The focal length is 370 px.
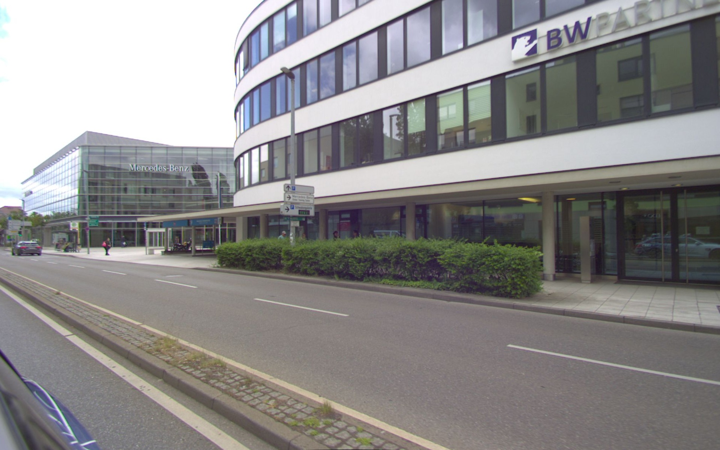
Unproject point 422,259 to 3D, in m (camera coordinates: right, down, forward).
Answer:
(1.92, 0.99, 10.57)

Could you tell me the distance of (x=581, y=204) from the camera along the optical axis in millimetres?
15150

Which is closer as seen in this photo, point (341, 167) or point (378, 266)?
point (378, 266)

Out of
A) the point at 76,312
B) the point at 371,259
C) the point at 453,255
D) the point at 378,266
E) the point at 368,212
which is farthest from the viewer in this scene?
the point at 368,212

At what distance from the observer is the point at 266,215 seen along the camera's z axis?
1981 cm

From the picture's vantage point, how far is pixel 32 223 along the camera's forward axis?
204 ft

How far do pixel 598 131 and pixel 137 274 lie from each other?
66.2 ft

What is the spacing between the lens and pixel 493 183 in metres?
13.1

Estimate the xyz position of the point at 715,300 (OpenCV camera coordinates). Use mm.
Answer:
(8804, 1824, 9117)

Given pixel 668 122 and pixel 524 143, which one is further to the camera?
pixel 524 143

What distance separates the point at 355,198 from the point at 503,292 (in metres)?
7.54

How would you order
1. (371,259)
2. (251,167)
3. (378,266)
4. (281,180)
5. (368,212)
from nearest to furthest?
(378,266) → (371,259) → (368,212) → (281,180) → (251,167)

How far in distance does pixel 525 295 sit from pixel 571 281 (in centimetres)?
547

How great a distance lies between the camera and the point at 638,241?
11711 millimetres

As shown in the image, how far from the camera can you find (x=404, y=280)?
38.1 ft

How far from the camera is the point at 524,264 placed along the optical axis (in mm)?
8658

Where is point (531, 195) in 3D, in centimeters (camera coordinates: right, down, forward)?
(559, -87, 1181)

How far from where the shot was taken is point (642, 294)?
11.7 meters

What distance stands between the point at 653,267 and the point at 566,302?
4.71m

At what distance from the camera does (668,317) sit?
7400 mm

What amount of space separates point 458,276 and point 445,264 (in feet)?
1.45

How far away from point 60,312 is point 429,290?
8.55 metres

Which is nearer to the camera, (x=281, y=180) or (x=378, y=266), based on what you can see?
(x=378, y=266)
